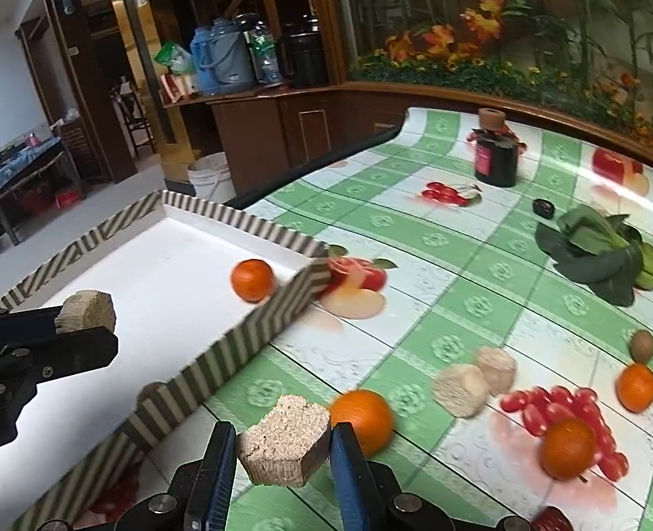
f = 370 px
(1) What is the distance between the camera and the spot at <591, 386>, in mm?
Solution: Roughly 183mm.
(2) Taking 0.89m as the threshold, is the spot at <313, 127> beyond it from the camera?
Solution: yes
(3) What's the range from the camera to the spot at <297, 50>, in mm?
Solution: It's about 1262mm away.
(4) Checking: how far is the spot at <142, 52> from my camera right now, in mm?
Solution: About 1702mm from the camera.
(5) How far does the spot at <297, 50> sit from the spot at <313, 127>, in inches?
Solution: Just about 13.2in.
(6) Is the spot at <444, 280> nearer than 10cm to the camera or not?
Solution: no
